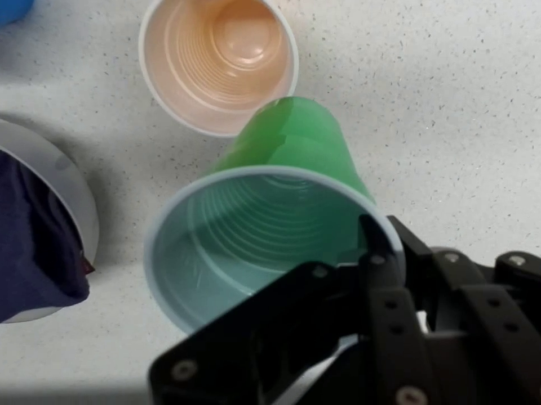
Q1. Is the orange cup at x=220, y=62 less than 7 inches away from where the picture was taken?
(A) Yes (B) No
A1. B

Q2. Depth estimate for the point at x=464, y=103, please.
(A) 4.7 inches (B) 24.0 inches (C) 13.9 inches (D) 8.1 inches
A2. C

Q3. Please give distance of the point at x=17, y=171 from the point at x=308, y=48.
(A) 5.2 inches (B) 10.7 inches (C) 2.6 inches (D) 1.3 inches
A3. B

Q4. How much farther from the viewer is the point at x=17, y=171 than the point at x=203, y=305?
(A) 14.1 inches (B) 8.1 inches
A4. B

Q5. i need the depth for the point at x=308, y=48
(A) 13.6 inches (B) 27.4 inches
A5. A

